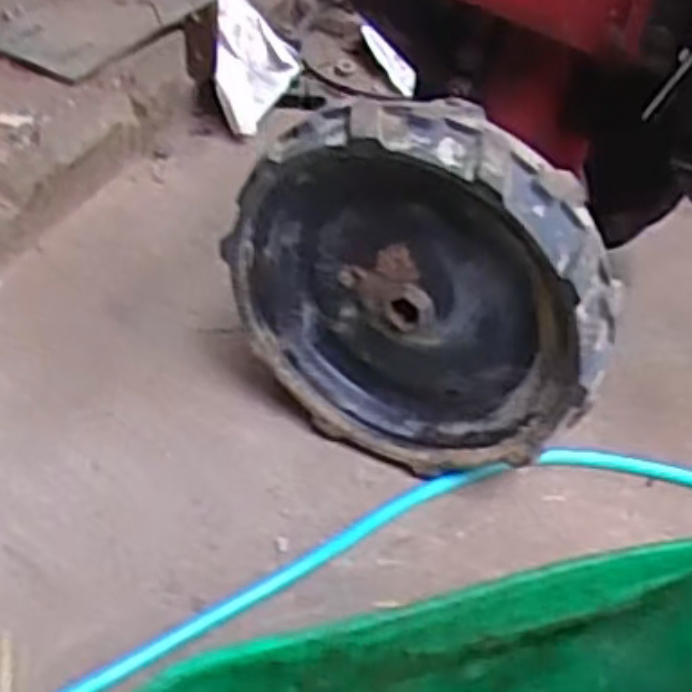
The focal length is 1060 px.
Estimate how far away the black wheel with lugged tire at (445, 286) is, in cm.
78.9
